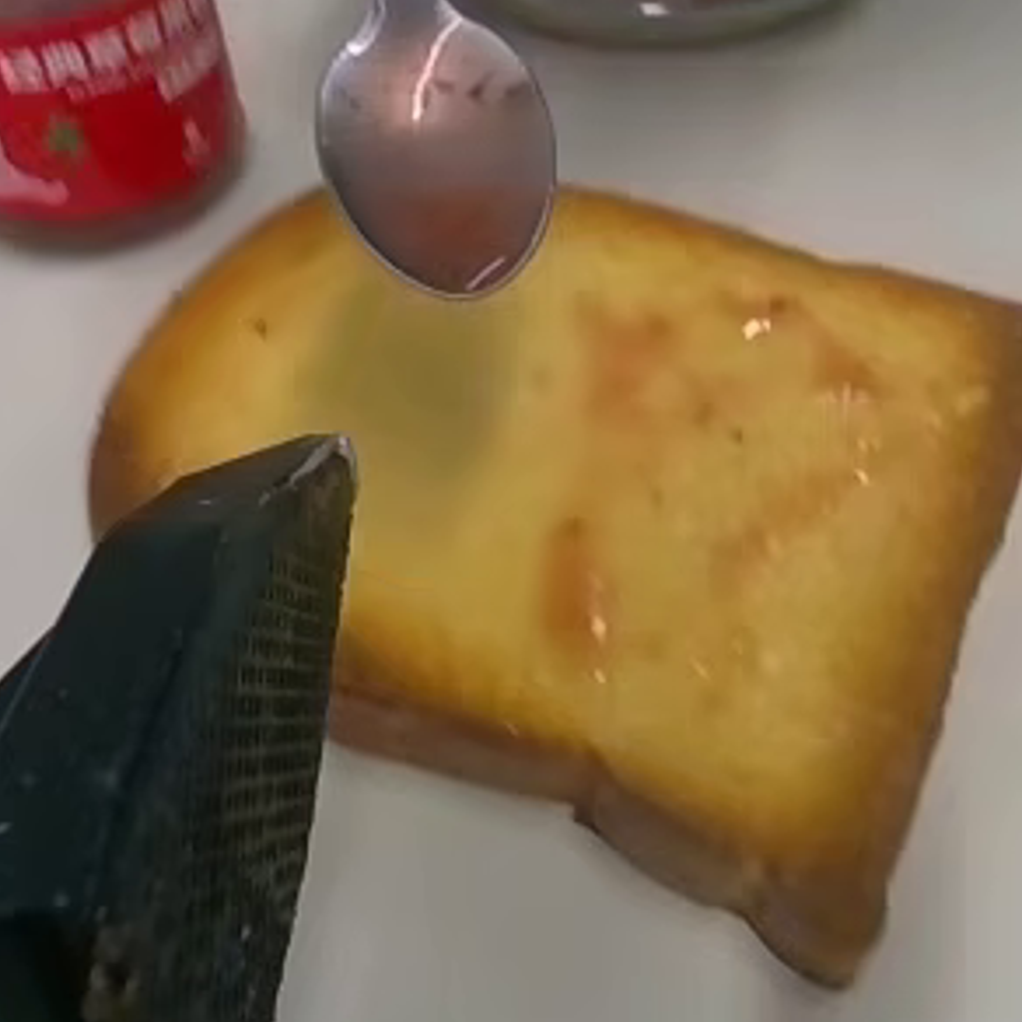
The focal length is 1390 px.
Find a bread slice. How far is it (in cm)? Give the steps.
Location: (687, 484)
Opposite edges: (121, 384), (953, 655)
Span in pixels = sqrt((953 - 121)^2 + (655 - 384)^2) = 875 px
Real span: about 13.0 cm
Distance from the camera = focal length * real span / span in pixels = 1390 * 13.0 / 875 = 20.7 cm
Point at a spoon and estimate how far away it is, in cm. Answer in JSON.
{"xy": [439, 173], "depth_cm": 17.4}
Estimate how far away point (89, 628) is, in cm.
7.1
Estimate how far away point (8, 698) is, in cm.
6.9
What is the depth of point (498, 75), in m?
0.17
